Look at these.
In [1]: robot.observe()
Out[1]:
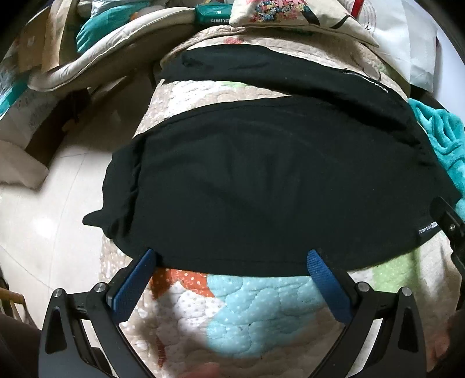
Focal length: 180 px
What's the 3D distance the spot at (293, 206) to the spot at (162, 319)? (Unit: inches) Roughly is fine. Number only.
5
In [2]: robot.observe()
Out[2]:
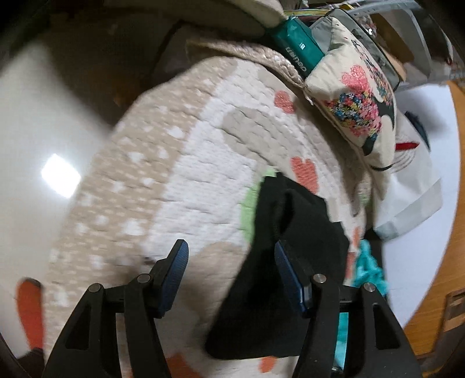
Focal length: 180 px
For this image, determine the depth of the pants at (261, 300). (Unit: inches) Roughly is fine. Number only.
5
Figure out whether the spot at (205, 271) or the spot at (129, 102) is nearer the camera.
spot at (205, 271)
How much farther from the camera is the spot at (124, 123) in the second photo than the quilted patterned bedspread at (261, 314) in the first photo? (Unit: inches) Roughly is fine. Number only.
3
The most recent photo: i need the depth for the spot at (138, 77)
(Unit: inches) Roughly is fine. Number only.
15
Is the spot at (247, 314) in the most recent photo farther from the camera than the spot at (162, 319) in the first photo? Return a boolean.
True
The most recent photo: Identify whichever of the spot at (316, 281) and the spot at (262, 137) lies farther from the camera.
spot at (262, 137)
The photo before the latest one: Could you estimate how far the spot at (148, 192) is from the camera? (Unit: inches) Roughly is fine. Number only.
5
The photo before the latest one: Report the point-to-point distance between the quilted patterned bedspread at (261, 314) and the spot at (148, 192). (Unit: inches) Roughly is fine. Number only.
5
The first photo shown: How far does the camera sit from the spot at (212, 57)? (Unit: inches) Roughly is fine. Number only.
9
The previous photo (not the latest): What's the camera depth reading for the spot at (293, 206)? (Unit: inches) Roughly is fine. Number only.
5
